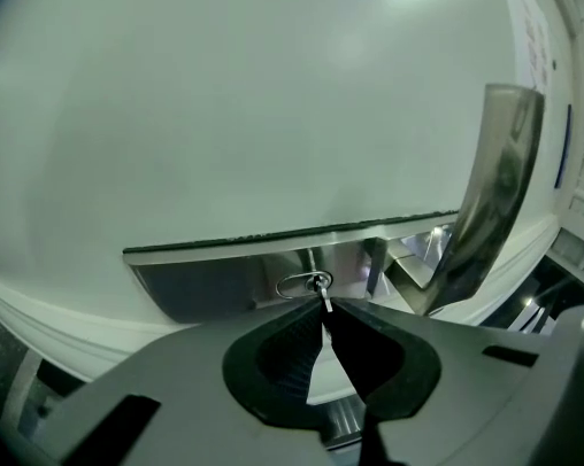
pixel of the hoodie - not in the image
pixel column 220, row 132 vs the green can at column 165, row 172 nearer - not in this picture
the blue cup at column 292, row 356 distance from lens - can't see any blue cup
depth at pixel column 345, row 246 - 4.6 in
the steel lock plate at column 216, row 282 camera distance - 4.5 in
